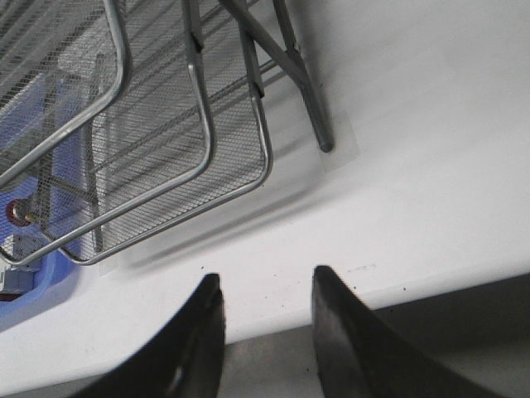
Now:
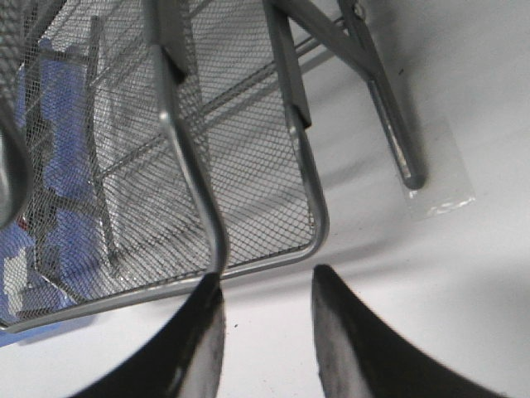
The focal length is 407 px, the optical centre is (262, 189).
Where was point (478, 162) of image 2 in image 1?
[362, 133]
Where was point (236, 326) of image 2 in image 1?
[202, 267]
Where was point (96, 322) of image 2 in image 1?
[75, 293]
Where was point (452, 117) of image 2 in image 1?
[349, 110]
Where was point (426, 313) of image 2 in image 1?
[332, 228]
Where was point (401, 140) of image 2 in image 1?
[319, 123]
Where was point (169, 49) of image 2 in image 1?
[195, 34]
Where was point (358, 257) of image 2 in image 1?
[292, 201]
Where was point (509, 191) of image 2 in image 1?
[378, 148]
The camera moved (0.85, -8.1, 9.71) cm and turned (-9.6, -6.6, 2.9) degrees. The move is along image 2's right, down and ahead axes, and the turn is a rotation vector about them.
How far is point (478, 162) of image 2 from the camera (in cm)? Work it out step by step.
Match in image 1: (362, 133)
Lens distortion: small
With the camera's turn undone = (362, 133) rotated by (9.6, 6.6, -2.9) degrees = (414, 51)
Shift in y = 51 - 162 = -111 px
Pixels from centre = 51 - 189 = -138 px
Depth = (focal length * move down - pixels from centre * move ahead) / shift = (407 * (-8.1) - (-138) * 9.71) / (-111) = (-3296.7 - (-1339.98)) / (-111) = -1956.72 / (-111) = 17.6 cm
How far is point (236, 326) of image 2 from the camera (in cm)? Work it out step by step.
Match in image 1: (202, 267)
Lens distortion: small
With the camera's turn undone = (202, 267) rotated by (9.6, 6.6, -2.9) degrees = (252, 199)
Shift in y = 199 - 326 = -127 px
Pixels from centre = 199 - 189 = 10 px
Depth = (focal length * move down - pixels from centre * move ahead) / shift = (407 * (-8.1) - 10 * 9.71) / (-127) = (-3296.7 - 97.1) / (-127) = -3393.8 / (-127) = 26.7 cm
